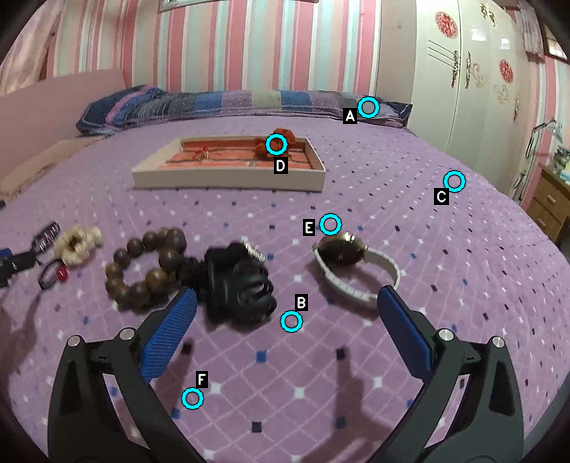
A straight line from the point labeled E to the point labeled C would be 46.7 cm long.
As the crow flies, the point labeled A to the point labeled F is 149.5 cm.
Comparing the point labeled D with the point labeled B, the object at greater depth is the point labeled D.
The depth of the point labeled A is 117.0 cm.
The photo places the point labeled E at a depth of 26.7 cm.
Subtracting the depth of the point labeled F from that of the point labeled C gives 35.8 cm.
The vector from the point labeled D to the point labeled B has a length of 38.6 cm.
